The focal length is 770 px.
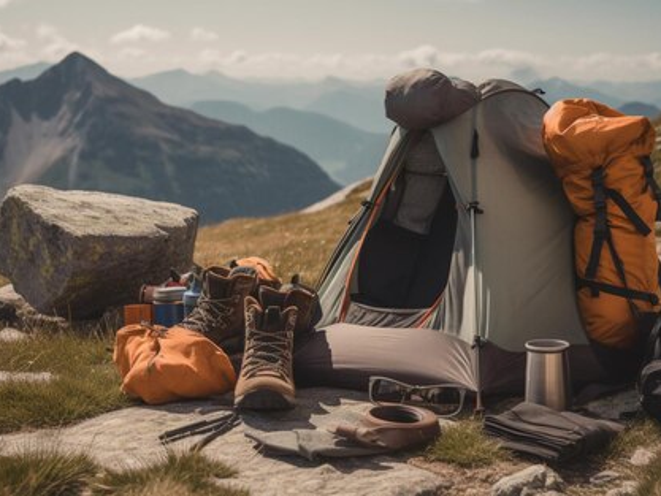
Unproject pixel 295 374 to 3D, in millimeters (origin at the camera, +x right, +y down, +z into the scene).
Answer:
(-310, 1134, 6896)

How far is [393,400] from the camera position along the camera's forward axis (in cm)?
630

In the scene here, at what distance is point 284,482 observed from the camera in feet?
15.1

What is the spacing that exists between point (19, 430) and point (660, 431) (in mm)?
4553

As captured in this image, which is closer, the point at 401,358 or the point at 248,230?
the point at 401,358

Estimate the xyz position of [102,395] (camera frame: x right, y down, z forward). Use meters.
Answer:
(-1.82, 1.18, 6.21)

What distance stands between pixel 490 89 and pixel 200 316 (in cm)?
356

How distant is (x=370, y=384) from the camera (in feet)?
20.8

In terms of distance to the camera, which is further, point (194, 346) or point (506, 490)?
point (194, 346)

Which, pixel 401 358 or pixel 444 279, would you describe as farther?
pixel 444 279

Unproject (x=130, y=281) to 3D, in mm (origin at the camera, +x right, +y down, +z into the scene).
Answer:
(-2483, 415, 9680)

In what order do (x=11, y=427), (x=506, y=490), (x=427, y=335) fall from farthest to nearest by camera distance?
1. (x=427, y=335)
2. (x=11, y=427)
3. (x=506, y=490)

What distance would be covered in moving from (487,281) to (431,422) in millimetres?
1833

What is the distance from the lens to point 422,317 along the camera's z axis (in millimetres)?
7168

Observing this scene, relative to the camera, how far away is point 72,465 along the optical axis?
4541mm

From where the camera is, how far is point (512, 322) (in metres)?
6.52

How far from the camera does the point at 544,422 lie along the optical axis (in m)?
5.19

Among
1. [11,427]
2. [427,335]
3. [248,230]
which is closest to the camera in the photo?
[11,427]

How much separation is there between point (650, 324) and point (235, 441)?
358 centimetres

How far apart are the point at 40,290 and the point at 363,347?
4.59 metres

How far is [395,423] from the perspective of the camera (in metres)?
5.05

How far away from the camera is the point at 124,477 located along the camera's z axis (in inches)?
176

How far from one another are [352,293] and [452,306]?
4.44 ft
